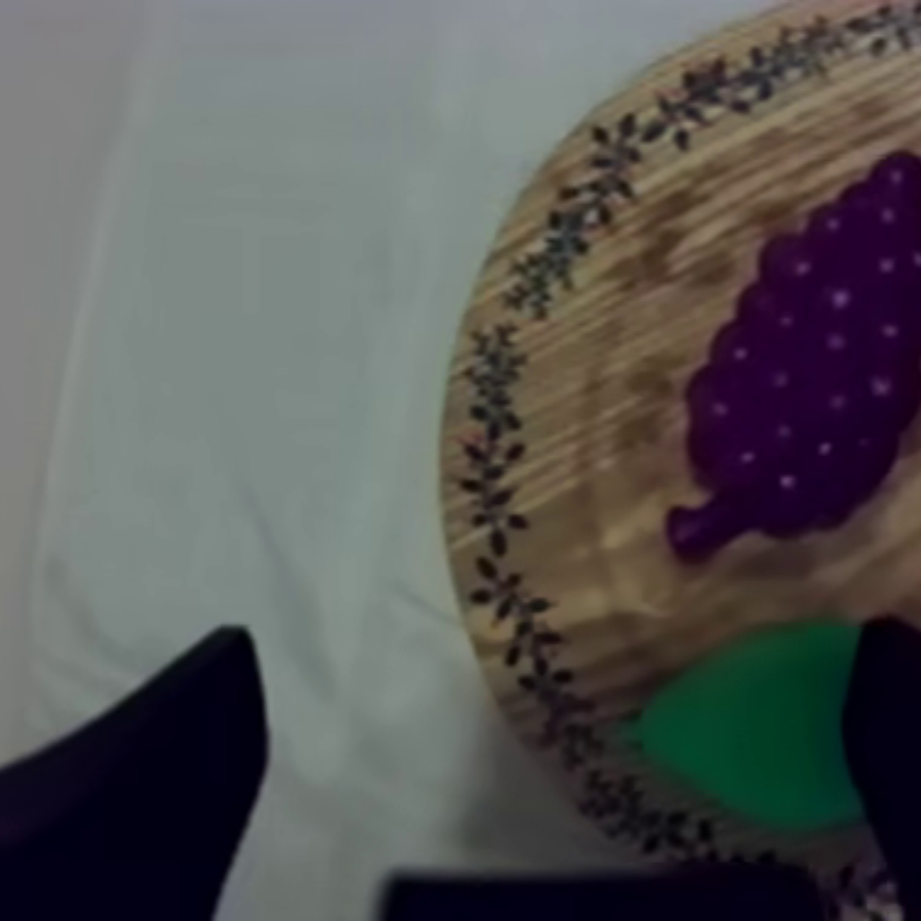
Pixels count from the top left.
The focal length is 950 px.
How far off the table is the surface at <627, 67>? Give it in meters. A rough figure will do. 0.00 m
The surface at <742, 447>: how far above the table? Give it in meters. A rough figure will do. 0.05 m
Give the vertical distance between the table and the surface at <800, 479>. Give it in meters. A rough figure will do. 0.04 m
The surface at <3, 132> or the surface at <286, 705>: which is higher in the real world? the surface at <3, 132>
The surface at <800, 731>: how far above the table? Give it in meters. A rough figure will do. 0.06 m
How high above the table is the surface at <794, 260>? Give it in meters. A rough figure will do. 0.05 m
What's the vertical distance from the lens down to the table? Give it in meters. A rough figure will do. 0.32 m
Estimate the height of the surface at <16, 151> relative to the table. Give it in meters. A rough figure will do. 0.06 m
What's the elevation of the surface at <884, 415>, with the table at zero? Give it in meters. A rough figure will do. 0.04 m
